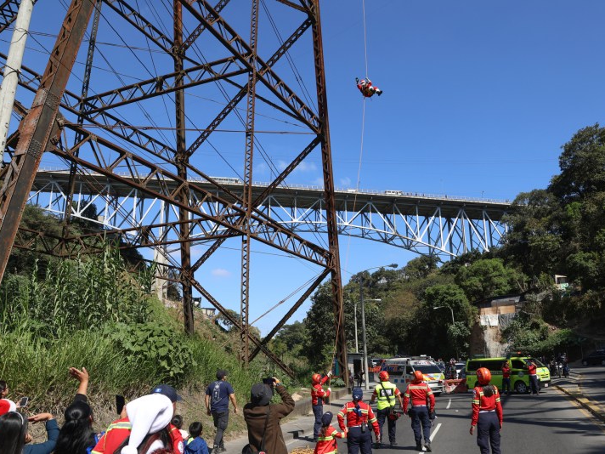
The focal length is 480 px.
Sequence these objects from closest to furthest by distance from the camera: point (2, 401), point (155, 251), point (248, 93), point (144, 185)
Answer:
point (2, 401) < point (144, 185) < point (248, 93) < point (155, 251)

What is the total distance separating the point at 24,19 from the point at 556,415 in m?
15.3

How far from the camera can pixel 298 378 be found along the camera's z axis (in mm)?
22406

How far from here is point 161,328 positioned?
10899mm

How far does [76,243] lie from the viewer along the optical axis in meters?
18.1

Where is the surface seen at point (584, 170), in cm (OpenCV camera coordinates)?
(3185, -638, 5311)

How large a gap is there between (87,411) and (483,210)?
251ft

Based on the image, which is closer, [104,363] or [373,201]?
[104,363]

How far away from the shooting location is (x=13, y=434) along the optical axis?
9.94 ft

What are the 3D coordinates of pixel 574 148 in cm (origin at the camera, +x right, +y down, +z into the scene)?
(3218, -928, 5554)

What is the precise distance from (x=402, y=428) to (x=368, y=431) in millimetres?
6403

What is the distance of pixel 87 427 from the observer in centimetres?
357

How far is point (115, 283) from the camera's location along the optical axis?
1145 centimetres

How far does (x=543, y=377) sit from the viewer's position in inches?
873

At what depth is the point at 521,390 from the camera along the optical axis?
20.3 metres

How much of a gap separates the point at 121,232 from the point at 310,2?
12.5 meters

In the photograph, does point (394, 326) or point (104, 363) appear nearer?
point (104, 363)

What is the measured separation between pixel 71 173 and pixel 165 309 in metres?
8.23

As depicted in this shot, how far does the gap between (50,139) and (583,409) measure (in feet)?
53.5

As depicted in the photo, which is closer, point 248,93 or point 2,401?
point 2,401

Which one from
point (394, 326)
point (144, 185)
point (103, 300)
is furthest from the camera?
point (394, 326)

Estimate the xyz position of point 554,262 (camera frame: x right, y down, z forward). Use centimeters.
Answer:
(2797, 392, 5226)

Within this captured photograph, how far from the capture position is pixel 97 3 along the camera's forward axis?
13.4 meters
